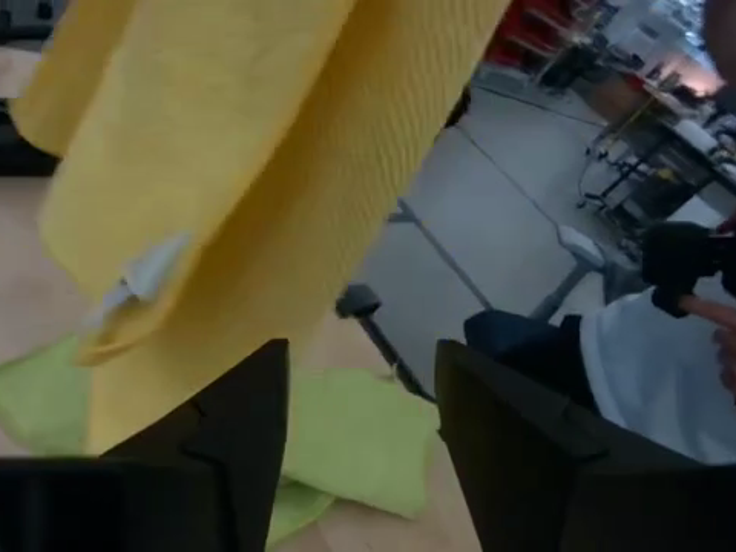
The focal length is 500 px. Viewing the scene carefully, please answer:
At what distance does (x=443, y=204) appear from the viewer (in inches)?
116.19

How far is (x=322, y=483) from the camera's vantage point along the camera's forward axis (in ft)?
0.98

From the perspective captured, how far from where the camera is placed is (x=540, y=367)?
87.9 centimetres

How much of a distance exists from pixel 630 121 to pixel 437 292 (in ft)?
9.71

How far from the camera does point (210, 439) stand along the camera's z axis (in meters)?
0.06

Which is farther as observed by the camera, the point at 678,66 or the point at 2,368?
the point at 678,66

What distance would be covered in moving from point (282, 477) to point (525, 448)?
25.3 cm

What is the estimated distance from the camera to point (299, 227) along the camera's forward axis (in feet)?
0.44

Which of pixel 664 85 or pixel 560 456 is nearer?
pixel 560 456

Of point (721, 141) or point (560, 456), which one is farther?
point (721, 141)

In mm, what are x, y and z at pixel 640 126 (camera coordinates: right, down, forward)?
(2206, -1218, 4226)

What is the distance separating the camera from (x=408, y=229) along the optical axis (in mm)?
2622

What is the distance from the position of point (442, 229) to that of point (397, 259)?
491 millimetres

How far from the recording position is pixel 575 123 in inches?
212.32

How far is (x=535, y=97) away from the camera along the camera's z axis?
5064 mm

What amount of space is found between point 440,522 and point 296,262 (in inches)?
12.18

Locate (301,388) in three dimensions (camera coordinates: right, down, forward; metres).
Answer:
(-0.047, 0.078, 0.340)

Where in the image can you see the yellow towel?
(249, 154)
